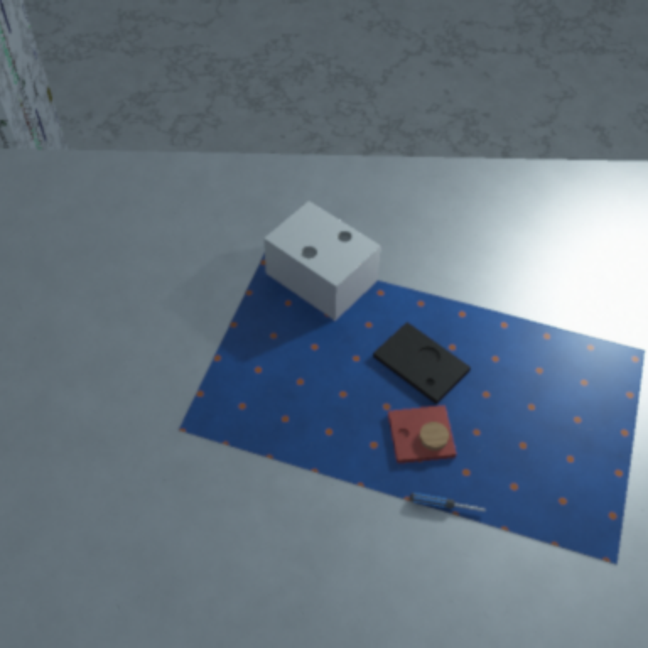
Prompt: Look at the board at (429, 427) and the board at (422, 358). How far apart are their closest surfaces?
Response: around 0.7 cm

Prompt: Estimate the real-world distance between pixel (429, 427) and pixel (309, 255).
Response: around 28.3 cm

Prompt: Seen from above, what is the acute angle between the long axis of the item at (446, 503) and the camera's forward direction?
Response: around 80 deg

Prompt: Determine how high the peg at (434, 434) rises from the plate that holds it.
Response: around 0.9 cm

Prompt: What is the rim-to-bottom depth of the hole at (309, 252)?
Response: around 1.2 cm

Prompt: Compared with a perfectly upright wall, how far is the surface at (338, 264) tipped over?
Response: around 90 deg

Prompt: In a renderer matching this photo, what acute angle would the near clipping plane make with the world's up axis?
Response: around 54 deg

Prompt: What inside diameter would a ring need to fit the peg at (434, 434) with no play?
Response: around 3.5 cm

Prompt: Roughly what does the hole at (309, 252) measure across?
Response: around 2.2 cm

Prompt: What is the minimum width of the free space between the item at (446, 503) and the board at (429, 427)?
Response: around 4.3 cm

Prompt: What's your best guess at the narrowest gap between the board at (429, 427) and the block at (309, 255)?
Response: around 16.0 cm

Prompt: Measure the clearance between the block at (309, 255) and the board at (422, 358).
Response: around 7.6 cm

